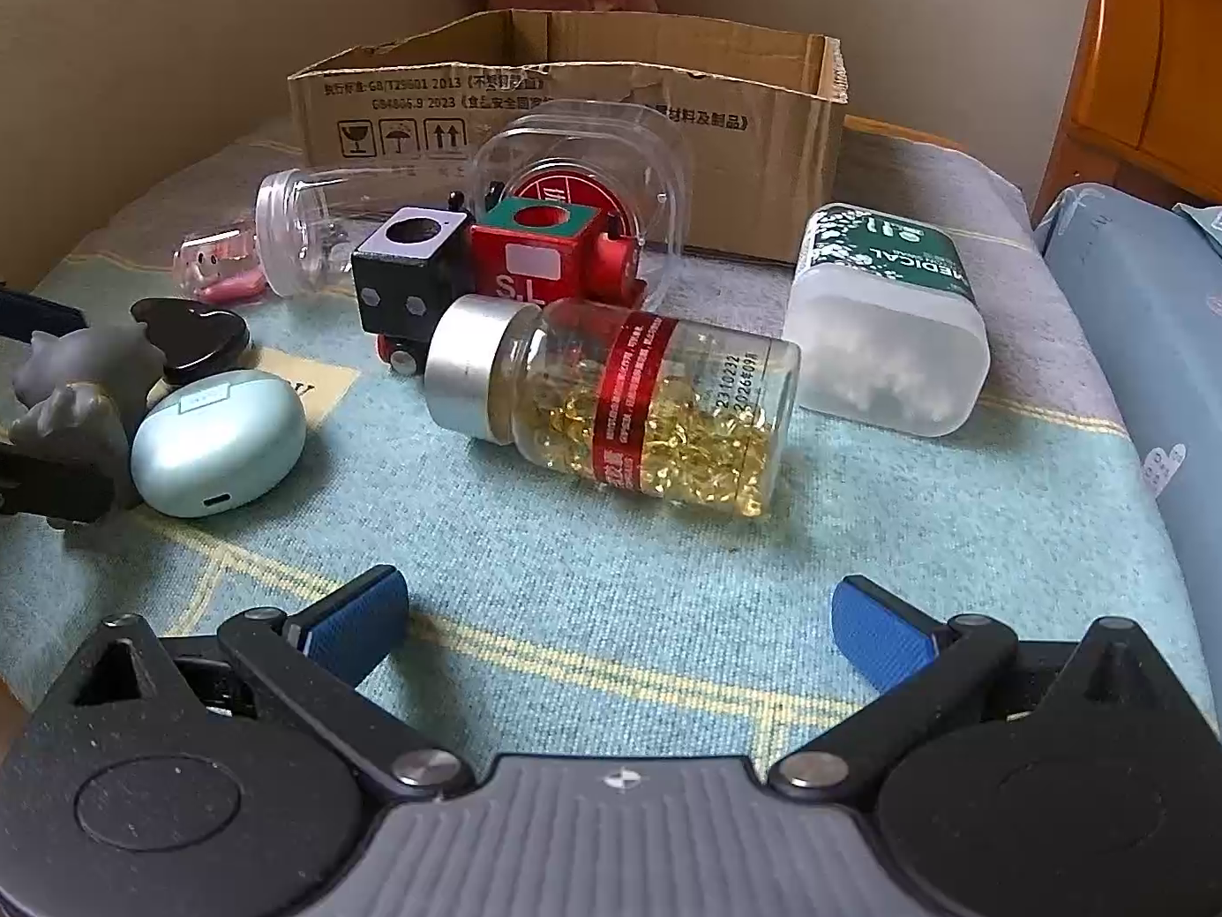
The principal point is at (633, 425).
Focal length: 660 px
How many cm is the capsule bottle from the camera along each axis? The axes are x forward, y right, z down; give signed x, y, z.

(14.7, 0.3, -0.4)

